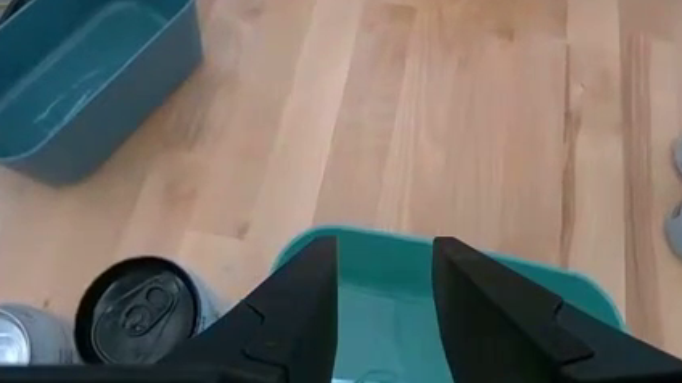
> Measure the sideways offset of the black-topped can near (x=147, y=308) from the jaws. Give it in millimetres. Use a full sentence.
The lateral offset of the black-topped can near (x=147, y=308) from the gripper fingertips is 98 mm to the left.
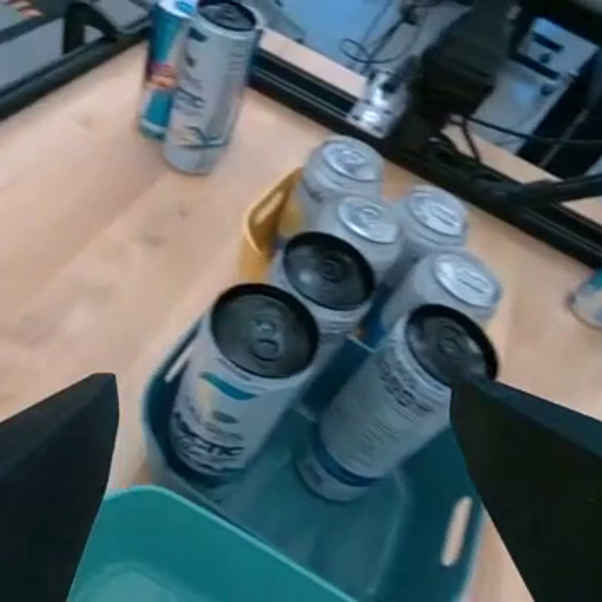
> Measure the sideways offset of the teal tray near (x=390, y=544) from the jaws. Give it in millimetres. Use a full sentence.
The lateral offset of the teal tray near (x=390, y=544) from the gripper fingertips is 91 mm to the right.
